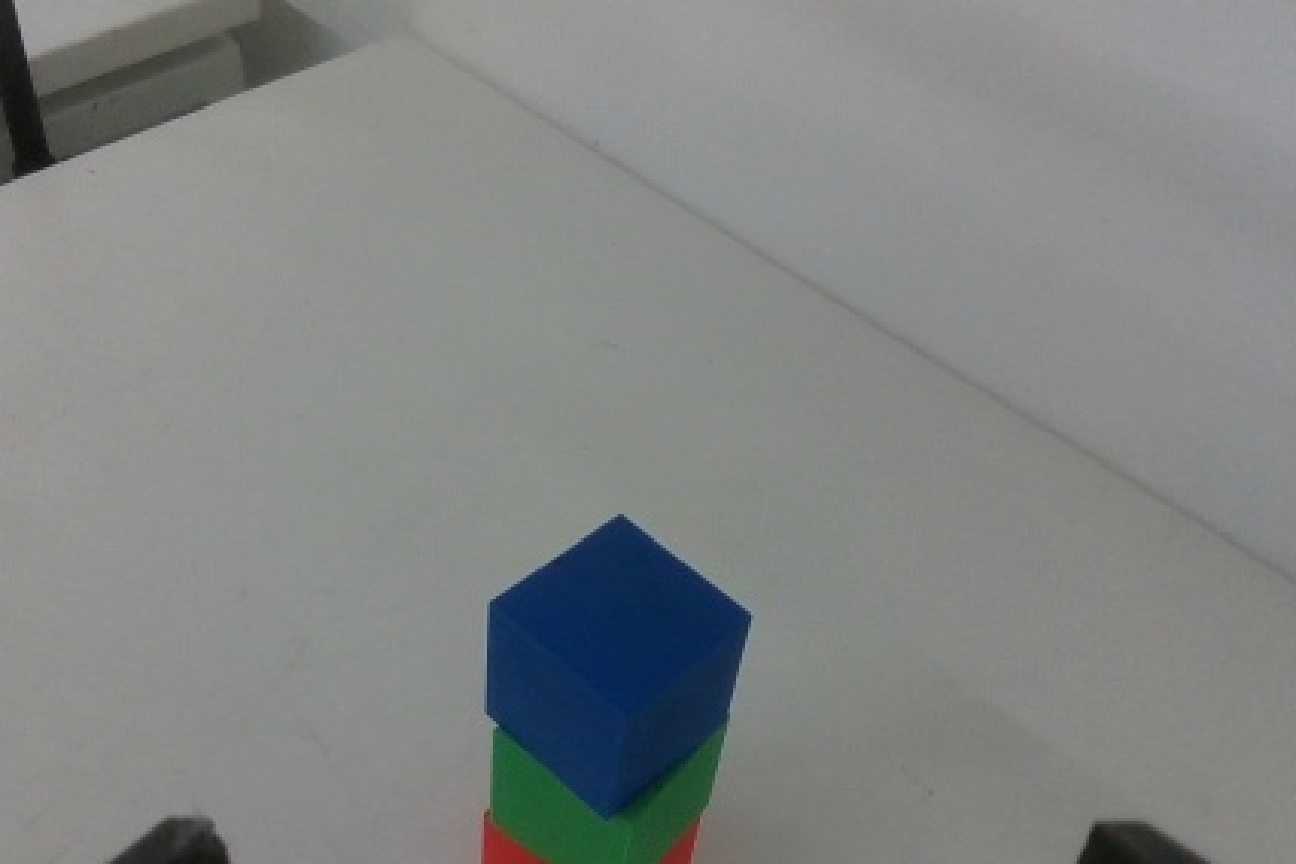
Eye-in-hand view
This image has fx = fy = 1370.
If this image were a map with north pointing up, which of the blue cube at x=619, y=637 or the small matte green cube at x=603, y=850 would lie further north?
the blue cube
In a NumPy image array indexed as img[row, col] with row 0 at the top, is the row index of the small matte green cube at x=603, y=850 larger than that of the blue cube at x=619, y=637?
yes
